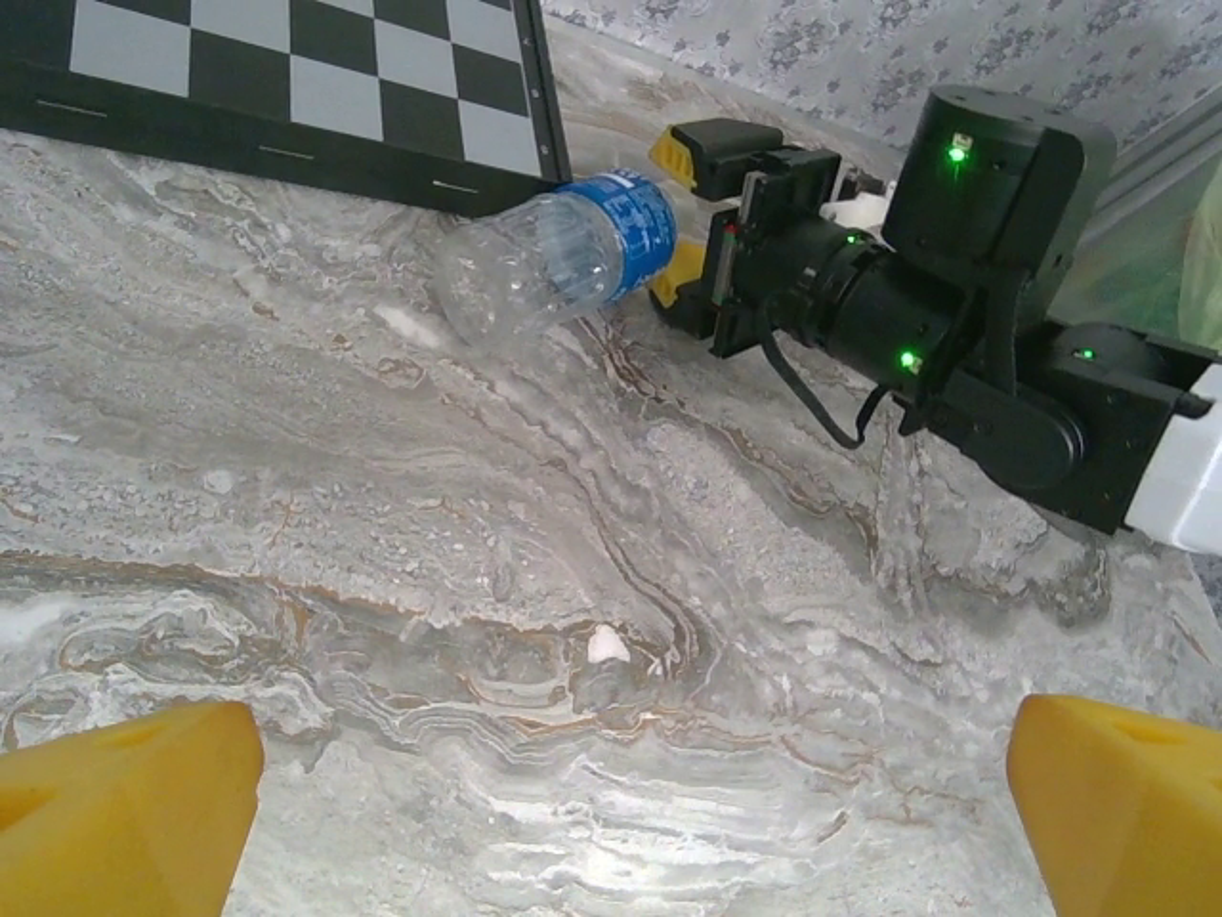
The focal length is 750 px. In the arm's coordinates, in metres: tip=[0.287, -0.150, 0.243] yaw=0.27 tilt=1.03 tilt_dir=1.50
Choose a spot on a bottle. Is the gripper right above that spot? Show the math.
Bottle: at (545, 249)
Going straight down, the gripper lands at: (326, 814)
Gap right in the picture ≈ 0.043 m
Gap up in the picture ≈ 0.233 m
Picture right, in the arm's axes = (cos(yaw), sin(yaw)) = (cos(0.27), sin(0.27)) = (0.964, 0.267)
Picture up, in the arm's axes = (-sin(yaw), cos(yaw)) = (-0.267, 0.964)
Move = gap right × picture right + gap up × picture up = 0.043 × (0.964, 0.267) + 0.233 × (-0.267, 0.964) = (-0.021, 0.236) m
New position = tip + move = (0.287, -0.150) + (-0.021, 0.236) = (0.266, 0.086) m
Length of the move = √((-0.021)² + 0.236²) = 0.237 m
Lined up (within 0.02 m)? 0.237 ≥ 0.02, so no
